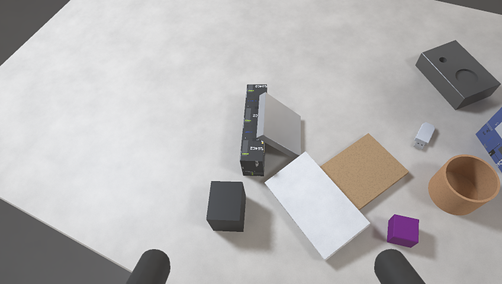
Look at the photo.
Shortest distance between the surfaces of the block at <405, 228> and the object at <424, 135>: 0.116 meters
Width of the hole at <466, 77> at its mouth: 0.033 meters
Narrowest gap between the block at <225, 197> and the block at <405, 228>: 0.186 meters
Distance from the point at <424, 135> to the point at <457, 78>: 0.112 meters
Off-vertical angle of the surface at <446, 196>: 0 deg
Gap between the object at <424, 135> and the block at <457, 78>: 0.053 meters
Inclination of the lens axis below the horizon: 60 deg
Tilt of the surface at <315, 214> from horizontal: 10 deg
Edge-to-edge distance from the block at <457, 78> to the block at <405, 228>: 0.209 meters
